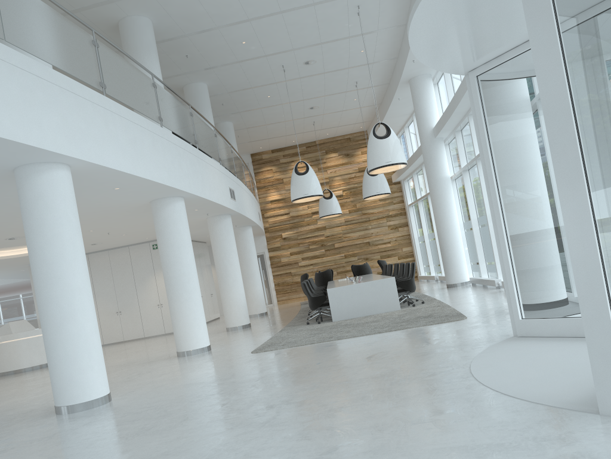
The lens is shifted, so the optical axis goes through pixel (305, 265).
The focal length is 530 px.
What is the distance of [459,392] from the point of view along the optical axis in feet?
14.1

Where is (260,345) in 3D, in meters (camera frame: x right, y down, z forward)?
(-0.82, 1.45, 9.67)

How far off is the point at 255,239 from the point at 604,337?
20.4 meters

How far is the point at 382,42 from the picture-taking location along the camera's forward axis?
541 inches

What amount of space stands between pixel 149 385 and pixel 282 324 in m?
5.98

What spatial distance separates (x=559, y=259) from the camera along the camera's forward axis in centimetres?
559

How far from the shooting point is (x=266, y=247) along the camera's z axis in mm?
23095

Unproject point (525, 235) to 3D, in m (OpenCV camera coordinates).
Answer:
(2.45, -0.34, 5.89)

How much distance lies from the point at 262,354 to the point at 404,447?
17.9ft

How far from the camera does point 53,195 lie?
6560 mm

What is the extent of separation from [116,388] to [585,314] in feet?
21.6

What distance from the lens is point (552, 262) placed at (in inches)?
223

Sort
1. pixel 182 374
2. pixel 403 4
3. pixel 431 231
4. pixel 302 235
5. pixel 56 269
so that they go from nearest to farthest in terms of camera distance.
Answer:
pixel 56 269, pixel 182 374, pixel 403 4, pixel 431 231, pixel 302 235

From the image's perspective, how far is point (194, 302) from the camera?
33.9 feet

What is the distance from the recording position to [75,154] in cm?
662

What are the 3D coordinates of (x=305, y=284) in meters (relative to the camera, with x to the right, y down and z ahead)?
(-0.01, 0.40, 11.76)

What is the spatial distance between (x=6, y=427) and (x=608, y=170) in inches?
266

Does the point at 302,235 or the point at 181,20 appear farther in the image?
the point at 302,235

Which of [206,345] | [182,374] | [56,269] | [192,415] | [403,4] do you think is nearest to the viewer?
[192,415]

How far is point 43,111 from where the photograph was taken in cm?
616

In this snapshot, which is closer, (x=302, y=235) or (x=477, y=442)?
(x=477, y=442)

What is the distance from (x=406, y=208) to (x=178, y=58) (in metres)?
12.5

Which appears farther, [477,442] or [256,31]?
[256,31]
